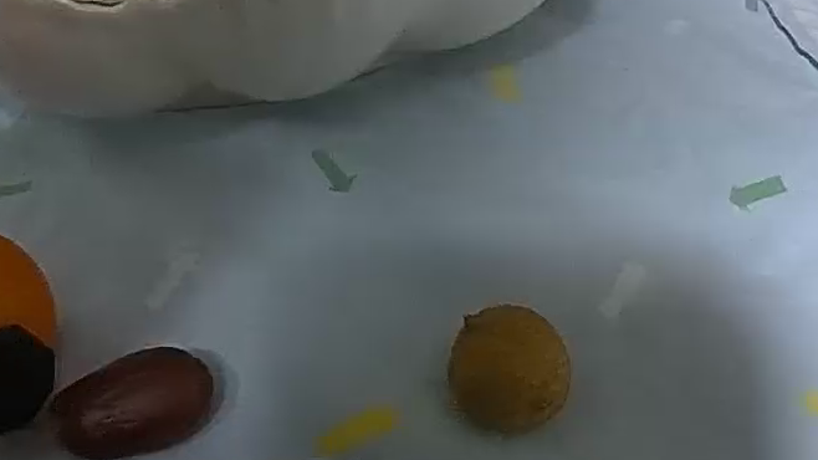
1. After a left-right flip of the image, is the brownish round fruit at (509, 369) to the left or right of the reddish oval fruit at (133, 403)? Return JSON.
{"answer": "left"}
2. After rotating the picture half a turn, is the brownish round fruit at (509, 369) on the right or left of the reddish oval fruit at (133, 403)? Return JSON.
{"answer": "left"}
